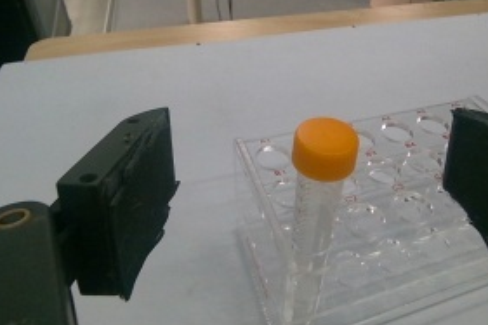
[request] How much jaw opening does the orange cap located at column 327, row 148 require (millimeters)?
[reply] 20
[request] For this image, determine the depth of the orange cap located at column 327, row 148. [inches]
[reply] 4.6
